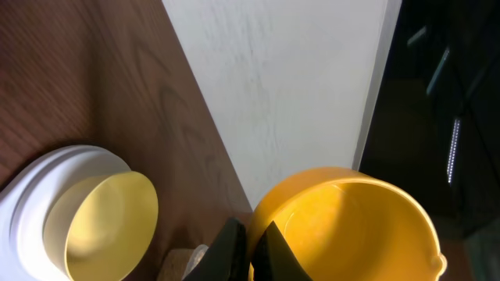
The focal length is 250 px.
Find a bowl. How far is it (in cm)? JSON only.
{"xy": [103, 215], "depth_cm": 29.4}
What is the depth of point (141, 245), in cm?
30.4
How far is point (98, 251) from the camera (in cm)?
28.9
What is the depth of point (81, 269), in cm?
25.7
